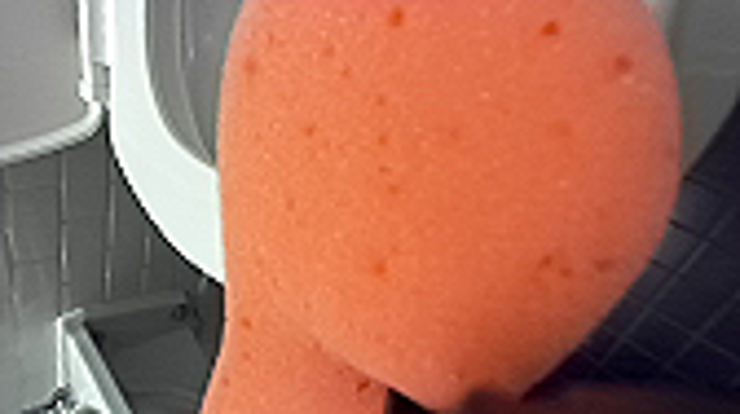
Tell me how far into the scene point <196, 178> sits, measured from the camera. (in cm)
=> 32.9 cm.
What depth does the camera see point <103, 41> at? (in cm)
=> 37.1 cm.
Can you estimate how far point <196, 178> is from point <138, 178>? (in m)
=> 0.094 m.
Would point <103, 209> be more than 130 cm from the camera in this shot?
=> No.
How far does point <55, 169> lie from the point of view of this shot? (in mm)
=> 671 mm.
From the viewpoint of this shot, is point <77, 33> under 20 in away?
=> Yes.
